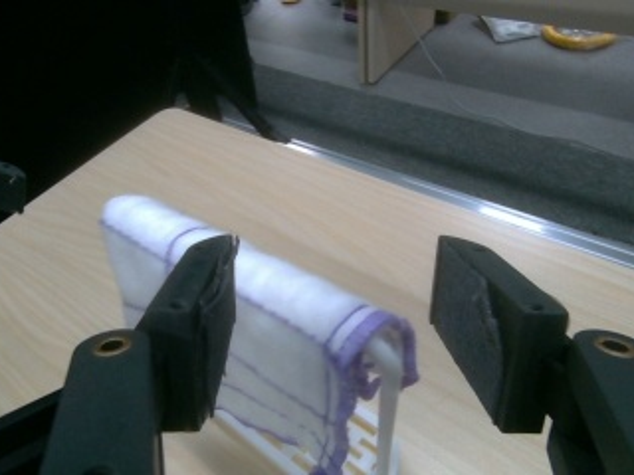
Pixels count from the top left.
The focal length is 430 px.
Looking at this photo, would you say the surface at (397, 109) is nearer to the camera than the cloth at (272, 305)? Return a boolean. False
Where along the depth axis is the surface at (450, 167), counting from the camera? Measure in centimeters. 138.4 cm
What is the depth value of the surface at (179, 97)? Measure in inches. 60.2 in
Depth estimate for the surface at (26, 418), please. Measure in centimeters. 6.0 cm
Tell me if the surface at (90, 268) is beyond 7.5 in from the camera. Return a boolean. True
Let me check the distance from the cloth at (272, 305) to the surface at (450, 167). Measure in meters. 1.326 m
